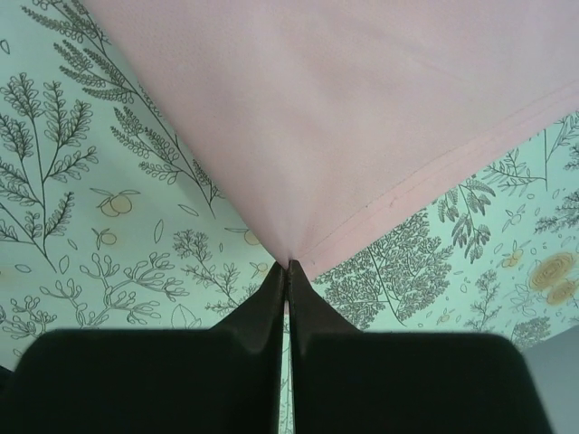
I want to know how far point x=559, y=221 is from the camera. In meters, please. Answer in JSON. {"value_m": 0.247}
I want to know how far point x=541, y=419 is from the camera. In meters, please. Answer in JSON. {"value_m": 0.029}
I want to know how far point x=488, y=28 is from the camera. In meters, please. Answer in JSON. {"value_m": 0.153}
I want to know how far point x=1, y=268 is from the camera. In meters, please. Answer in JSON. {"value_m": 0.163}
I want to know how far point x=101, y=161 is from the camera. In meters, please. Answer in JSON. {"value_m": 0.147}
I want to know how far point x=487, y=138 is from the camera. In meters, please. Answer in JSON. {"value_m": 0.184}
